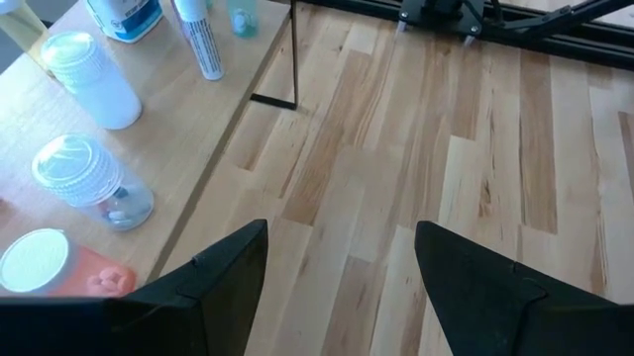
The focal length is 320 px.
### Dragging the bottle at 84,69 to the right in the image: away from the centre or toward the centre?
toward the centre

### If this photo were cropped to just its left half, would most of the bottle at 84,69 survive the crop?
yes

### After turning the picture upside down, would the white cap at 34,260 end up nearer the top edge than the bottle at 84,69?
yes

